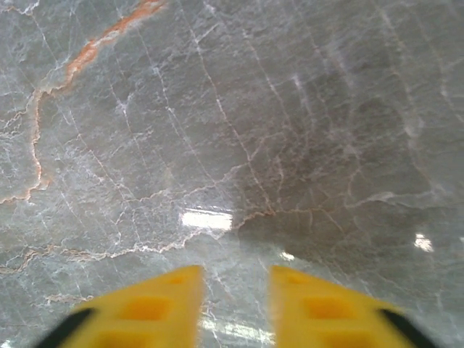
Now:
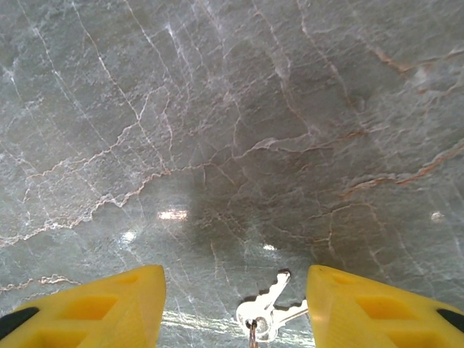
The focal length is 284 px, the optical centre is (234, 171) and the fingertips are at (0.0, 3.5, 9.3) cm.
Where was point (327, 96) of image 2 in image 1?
[459, 159]
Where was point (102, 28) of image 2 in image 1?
[225, 73]
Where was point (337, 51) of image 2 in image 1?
out of view
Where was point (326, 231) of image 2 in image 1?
[437, 287]
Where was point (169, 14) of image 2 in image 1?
[298, 65]
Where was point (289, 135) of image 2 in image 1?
[410, 192]
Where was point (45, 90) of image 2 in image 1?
[156, 124]
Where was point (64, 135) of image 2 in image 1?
[168, 167]
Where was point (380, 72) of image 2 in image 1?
out of view
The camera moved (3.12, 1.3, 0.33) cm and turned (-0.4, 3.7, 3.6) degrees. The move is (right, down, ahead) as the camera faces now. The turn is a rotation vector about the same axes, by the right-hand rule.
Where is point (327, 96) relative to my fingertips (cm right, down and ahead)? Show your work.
In image 1: (459, 159)
Lens distortion: small
With the camera's turn undone = (459, 159) rotated by (0.4, -3.7, -3.6) degrees = (429, 145)
Parallax in x = 429 - 327 = 102 px
Pixels from centre = 429 - 234 = 195 px
Depth = (focal length · move right - pixels from centre · move ahead) / parallax = (284 · 3.12 - 195 · 0.33) / 102 = (886.08 - 64.35) / 102 = 821.73 / 102 = 8.1 cm
Right of the camera = (x - centre x) · depth / focal length = (327 - 234) · 8.1 / 284 = 2.7 cm
Down from the camera = (y - centre y) · depth / focal length = (96 - 171) · 8.1 / 284 = -2.1 cm
Offset = (right, down, depth) - fingertips = (2.7, -2.1, 8.1) - (0.0, 3.5, 9.3) = (2.7, -5.6, -1.2) cm
Between the fingers? no
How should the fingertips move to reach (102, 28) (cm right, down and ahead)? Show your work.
In image 1: (225, 73)
Lens distortion: small
With the camera's turn undone = (225, 73) rotated by (0.4, -3.7, -3.6) degrees = (200, 72)
Parallax in x = 200 - 102 = 98 px
Pixels from centre = 200 - 234 = -34 px
Depth = (focal length · move right - pixels from centre · move ahead) / parallax = (284 · 3.12 - (-34) · 0.33) / 98 = (886.08 - (-11.22)) / 98 = 897.3 / 98 = 9.2 cm
Right of the camera = (x - centre x) · depth / focal length = (102 - 234) · 9.2 / 284 = -4.3 cm
Down from the camera = (y - centre y) · depth / focal length = (28 - 171) · 9.2 / 284 = -4.6 cm
Offset = (right, down, depth) - fingertips = (-4.3, -4.6, 9.2) - (0.0, 3.5, 9.3) = (-4.3, -8.1, -0.1) cm
Between the fingers? no
